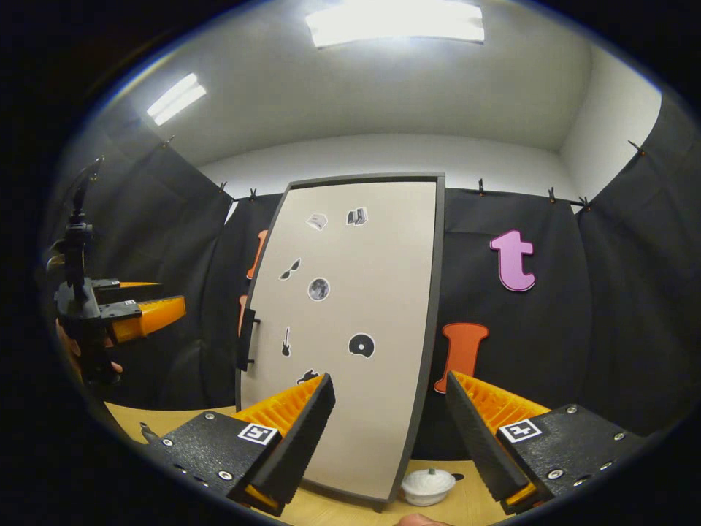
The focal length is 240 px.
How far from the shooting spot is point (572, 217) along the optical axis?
0.80m

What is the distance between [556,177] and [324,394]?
2.64 metres

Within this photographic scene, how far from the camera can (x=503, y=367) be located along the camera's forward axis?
25.49 inches

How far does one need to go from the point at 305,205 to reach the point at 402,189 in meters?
0.23

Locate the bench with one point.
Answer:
(459,504)

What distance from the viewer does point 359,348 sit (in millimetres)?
391

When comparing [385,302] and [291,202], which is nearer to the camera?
[385,302]

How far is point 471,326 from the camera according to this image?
29.98 inches

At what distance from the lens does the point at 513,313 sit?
0.72 metres

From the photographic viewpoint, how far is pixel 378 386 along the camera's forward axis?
0.35m

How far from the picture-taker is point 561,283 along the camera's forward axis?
0.69 metres

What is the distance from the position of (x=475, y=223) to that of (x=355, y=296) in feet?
2.63

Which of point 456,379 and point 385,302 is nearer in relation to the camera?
point 456,379

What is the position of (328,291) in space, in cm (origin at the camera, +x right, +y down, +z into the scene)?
(-4.3, 6.3, 45.1)

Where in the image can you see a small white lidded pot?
[428,486]

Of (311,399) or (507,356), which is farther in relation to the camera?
(507,356)

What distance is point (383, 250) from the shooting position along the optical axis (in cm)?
45.0

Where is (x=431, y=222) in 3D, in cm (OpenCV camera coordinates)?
(16.1, -9.4, 44.6)

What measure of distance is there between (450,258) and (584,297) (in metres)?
0.68
